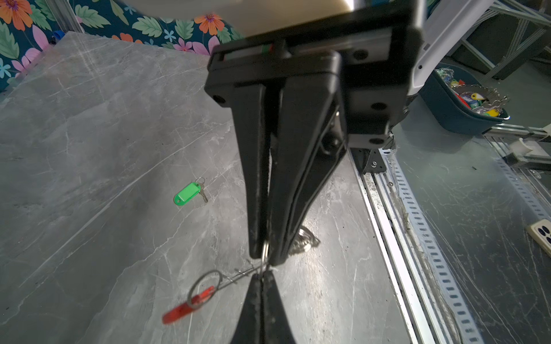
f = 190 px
Input: The point at (440,224) is how far from the camera? Round it. Don't use digits.
Output: Forty-one centimetres
Input: At what distance from the camera does the blue bin located at (441,109) appear? Round it. Don't use digits.
Output: Fifty-nine centimetres
Input: Say whether the point at (366,177) sits closer to the lens than the point at (106,238) does.
Output: Nope
Input: Please tell me the depth of the point at (183,113) as seen from the camera. Round it. Don't use digits.
Output: Forty-three centimetres
Input: Which is more close to camera, the point at (473,141) or the point at (207,141)?
Output: The point at (207,141)
Input: Checking: how far is the point at (144,175) from my camera right now? Round it. Don't use digits.
Output: Thirty-four centimetres
